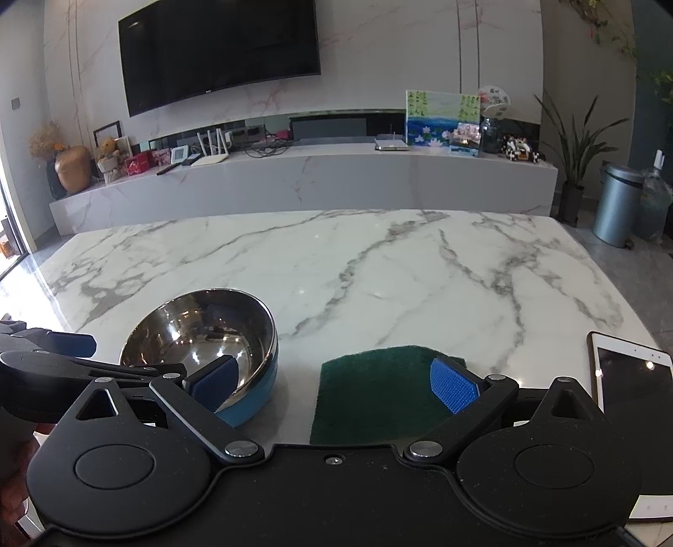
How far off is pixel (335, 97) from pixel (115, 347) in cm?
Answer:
Best guess: 159.0 centimeters.
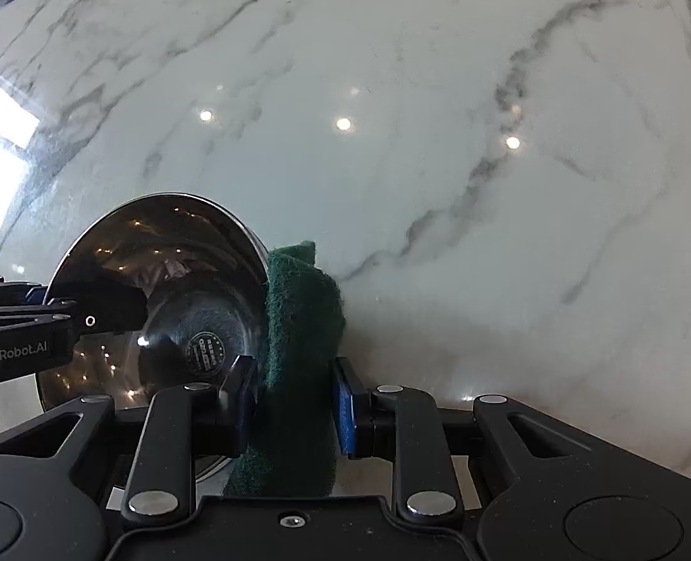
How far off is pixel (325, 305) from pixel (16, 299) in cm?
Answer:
Best guess: 16.9 centimeters.
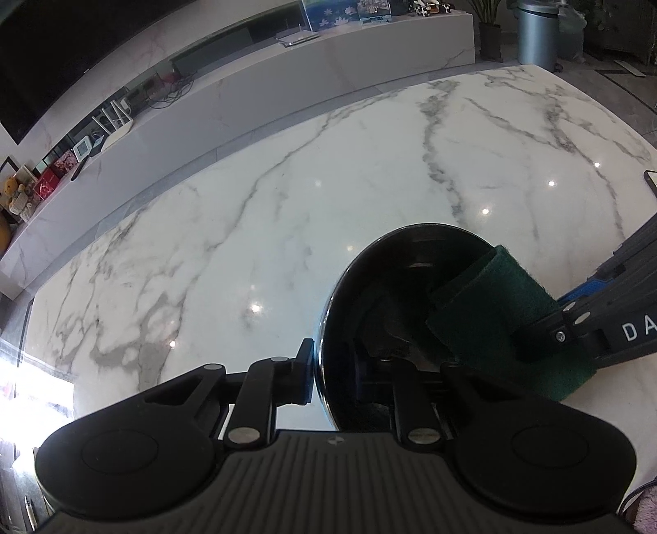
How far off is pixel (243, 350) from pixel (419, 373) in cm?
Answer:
Best guess: 18.9 centimeters.
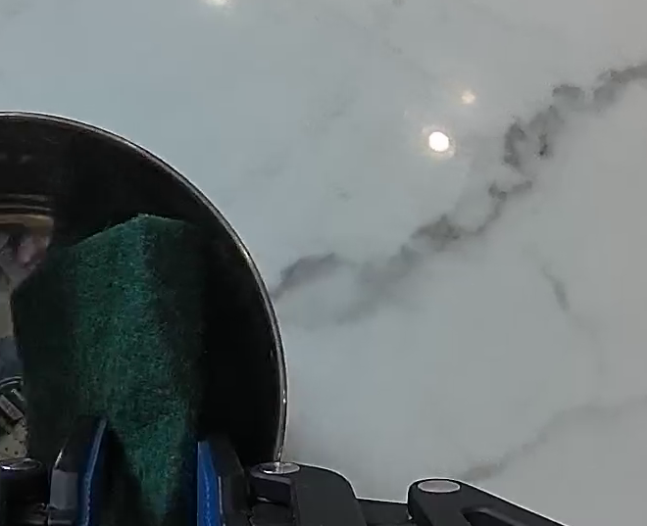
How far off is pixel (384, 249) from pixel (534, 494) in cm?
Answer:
Best guess: 9.8 centimeters.
